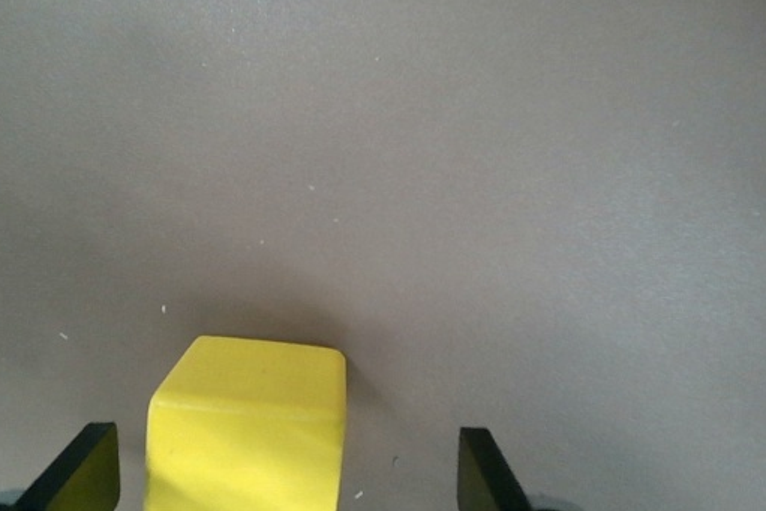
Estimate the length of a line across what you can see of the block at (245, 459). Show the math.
Physical span ~ 4.6 cm
Opposite edges: (146, 450), (340, 469)
Apparent span = sqrt((340 - 146)**2 + (469 - 450)**2) = 195 px
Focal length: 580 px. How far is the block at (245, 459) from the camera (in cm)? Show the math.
Depth = focal length * physical span / apparent span = 580 * 4.6 / 195 = 13.7 cm
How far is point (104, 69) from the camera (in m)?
0.178
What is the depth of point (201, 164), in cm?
18.2
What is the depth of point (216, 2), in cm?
17.5
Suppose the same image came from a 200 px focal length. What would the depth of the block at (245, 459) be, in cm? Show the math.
Depth = focal length * physical span / apparent span = 200 * 4.6 / 195 = 4.7 cm
